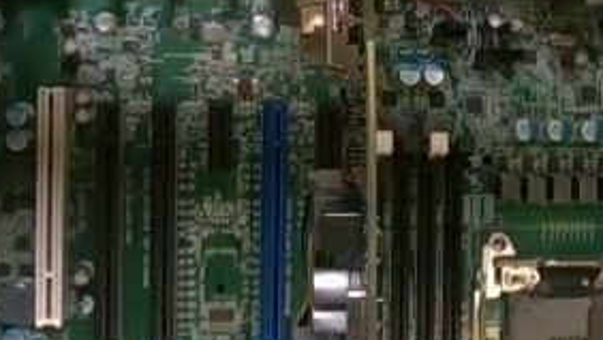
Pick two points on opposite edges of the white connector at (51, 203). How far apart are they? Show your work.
Actual size ≈ 8.5 cm
Edges: (49, 326), (54, 89)
Size in the image = √((54 − 49)² + (326 − 89)²) = 237 px
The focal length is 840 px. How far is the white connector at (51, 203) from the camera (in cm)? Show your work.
Depth = focal length × actual size ÷ size in the image = 840 × 8.5 ÷ 237 = 30.1 cm
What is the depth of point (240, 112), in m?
0.319
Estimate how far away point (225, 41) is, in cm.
32.0
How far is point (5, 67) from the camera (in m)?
0.313
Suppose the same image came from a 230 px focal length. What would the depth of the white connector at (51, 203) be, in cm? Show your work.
Depth = focal length × actual size ÷ size in the image = 230 × 8.5 ÷ 237 = 8.2 cm
